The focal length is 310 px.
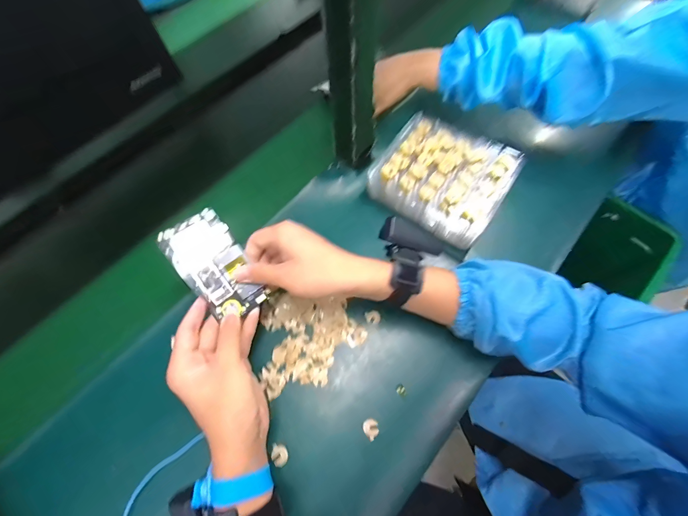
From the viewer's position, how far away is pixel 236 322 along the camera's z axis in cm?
33.2

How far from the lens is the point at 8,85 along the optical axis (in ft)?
1.450

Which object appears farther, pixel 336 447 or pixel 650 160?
pixel 650 160

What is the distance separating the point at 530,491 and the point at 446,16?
1375 mm

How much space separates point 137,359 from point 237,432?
249mm

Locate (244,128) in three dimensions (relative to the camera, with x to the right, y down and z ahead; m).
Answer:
(-0.214, -0.278, 0.665)

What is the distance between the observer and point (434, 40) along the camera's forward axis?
4.003 ft

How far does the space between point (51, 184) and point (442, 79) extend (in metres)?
0.631

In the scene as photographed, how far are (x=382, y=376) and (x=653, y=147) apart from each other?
2.096 ft

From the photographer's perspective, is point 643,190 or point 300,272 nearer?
point 300,272

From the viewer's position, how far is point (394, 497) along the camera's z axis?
0.351 meters

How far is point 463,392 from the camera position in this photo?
1.238 ft

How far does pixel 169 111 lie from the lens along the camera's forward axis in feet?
2.029

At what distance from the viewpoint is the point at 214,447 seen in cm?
28.5

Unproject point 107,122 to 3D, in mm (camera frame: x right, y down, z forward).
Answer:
(-423, -243, 554)

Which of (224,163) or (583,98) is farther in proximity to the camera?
(224,163)

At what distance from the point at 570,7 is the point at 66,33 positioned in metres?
0.983

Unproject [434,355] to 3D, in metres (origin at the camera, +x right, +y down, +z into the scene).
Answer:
(0.112, 0.121, 0.386)

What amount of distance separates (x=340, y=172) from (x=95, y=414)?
0.461 meters

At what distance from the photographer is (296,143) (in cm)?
67.3

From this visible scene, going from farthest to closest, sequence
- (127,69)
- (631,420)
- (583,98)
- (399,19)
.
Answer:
(399,19) > (127,69) > (583,98) > (631,420)

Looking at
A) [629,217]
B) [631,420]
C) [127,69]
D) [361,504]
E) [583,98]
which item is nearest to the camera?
[631,420]

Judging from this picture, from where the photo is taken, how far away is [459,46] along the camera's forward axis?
44.0cm
